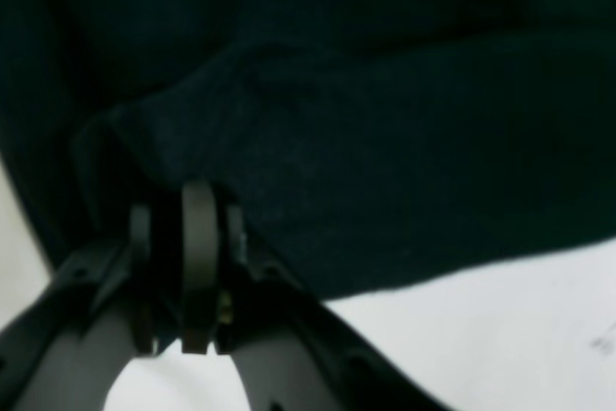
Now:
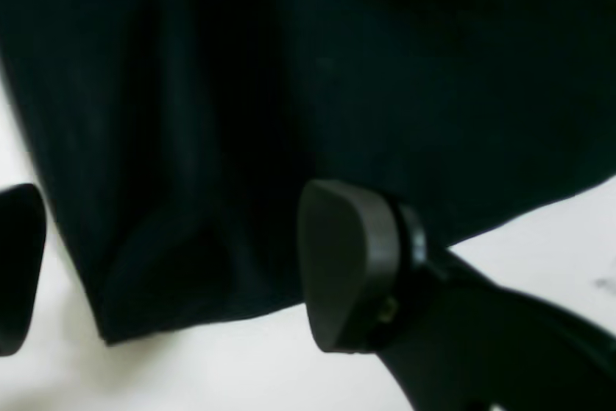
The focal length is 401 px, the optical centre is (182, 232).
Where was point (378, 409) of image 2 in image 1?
out of view
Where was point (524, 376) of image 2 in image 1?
on the gripper
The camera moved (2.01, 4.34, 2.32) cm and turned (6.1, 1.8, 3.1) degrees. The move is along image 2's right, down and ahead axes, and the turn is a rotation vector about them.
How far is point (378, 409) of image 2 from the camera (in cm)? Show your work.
Match in image 1: out of view, so can't triangulate
Depth ≈ 18.2 cm
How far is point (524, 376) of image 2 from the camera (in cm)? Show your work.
Match in image 1: it moves with the camera, so can't triangulate
Depth ≈ 5.4 cm
